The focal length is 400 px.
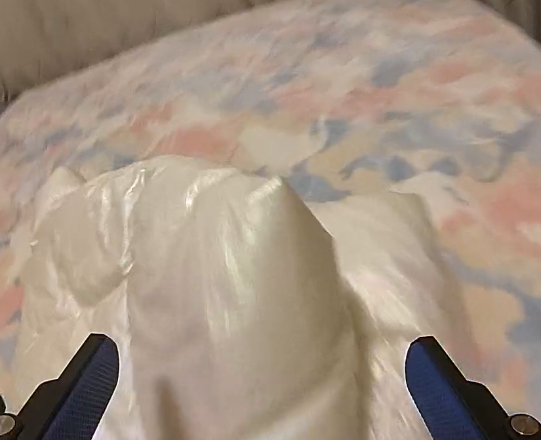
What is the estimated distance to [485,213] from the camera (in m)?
0.42

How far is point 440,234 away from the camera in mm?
411

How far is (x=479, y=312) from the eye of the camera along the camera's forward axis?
13.25 inches

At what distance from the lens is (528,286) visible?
33.9cm

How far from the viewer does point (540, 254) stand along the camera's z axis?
0.36 metres

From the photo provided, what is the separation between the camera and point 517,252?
369 mm

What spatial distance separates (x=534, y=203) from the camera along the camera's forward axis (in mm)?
404

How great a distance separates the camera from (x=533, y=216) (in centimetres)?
39.3
